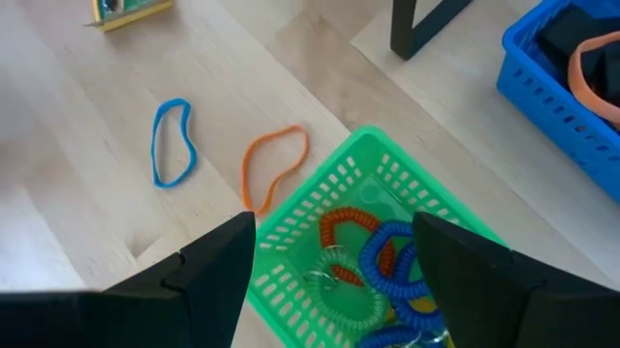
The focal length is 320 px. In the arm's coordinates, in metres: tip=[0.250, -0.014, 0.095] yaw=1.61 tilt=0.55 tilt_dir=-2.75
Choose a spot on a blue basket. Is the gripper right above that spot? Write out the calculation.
Blue basket: at (575, 129)
Where the gripper would land: (357, 224)
Offset right in the image ≈ 0.120 m
Offset up in the image ≈ 0.051 m
Image right, in the arm's axes = (cos(yaw), sin(yaw)) = (cos(1.61), sin(1.61)) = (-0.039, 0.999)
Image up, in the arm's axes = (-sin(yaw), cos(yaw)) = (-0.999, -0.039)
Move = offset right · image right + offset up · image up = 0.120 · (-0.039, 0.999) + 0.051 · (-0.999, -0.039) = (-0.056, 0.118) m
Target = tip + move = (0.250, -0.014) + (-0.056, 0.118) = (0.194, 0.104) m
Length of the move = √((-0.056)² + 0.118²) = 0.131 m
Lined up (within 0.02 m)? 0.131 ≥ 0.02, so no
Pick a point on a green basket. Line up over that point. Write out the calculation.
Green basket: at (369, 178)
Where the gripper would land: (357, 224)
Offset right in the image ≈ 0.008 m
Offset up in the image ≈ 0.032 m
Image right, in the arm's axes = (cos(yaw), sin(yaw)) = (cos(1.61), sin(1.61)) = (-0.039, 0.999)
Image up, in the arm's axes = (-sin(yaw), cos(yaw)) = (-0.999, -0.039)
Move = offset right · image right + offset up · image up = 0.008 · (-0.039, 0.999) + 0.032 · (-0.999, -0.039) = (-0.032, 0.007) m
Target = tip + move = (0.250, -0.014) + (-0.032, 0.007) = (0.218, -0.007) m
Length of the move = √((-0.032)² + 0.007²) = 0.033 m
Lined up before the move (within 0.02 m)? 0.033 ≥ 0.02, so no
